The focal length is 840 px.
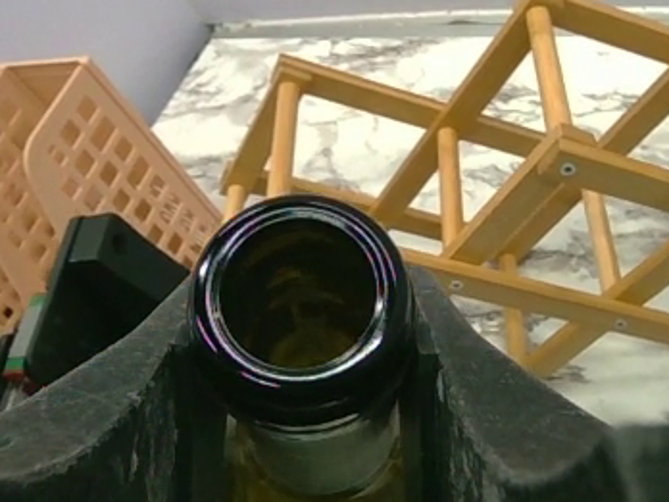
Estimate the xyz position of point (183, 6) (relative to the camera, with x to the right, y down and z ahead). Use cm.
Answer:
(-18.6, -30.2, 101.2)

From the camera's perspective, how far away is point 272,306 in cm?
12.3

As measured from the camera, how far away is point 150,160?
58.0cm

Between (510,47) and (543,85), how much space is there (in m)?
0.065

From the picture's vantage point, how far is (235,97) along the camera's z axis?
0.911m

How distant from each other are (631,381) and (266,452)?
474mm

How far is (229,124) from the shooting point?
34.96 inches

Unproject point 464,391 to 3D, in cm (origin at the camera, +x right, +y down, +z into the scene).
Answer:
(1.4, 1.5, 9.1)

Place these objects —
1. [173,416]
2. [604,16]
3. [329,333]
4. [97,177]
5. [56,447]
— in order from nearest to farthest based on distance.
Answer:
[56,447] → [173,416] → [329,333] → [604,16] → [97,177]

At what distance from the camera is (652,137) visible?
0.646 meters

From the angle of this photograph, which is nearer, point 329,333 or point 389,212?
point 329,333

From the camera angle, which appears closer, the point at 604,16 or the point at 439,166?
the point at 604,16

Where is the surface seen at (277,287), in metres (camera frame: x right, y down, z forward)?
(-0.008, 0.005, 0.121)

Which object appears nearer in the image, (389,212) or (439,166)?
(439,166)

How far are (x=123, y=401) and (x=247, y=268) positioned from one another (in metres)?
0.033

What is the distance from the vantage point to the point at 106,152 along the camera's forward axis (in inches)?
21.47

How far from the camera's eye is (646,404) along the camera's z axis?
0.535 metres

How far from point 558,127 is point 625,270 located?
25.2cm

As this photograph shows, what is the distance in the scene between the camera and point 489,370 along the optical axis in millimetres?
97

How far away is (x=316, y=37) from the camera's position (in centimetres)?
91.1

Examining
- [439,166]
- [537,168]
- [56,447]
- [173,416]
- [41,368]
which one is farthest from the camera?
[439,166]

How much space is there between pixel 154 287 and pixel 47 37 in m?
0.666

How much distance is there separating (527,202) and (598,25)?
0.403 feet
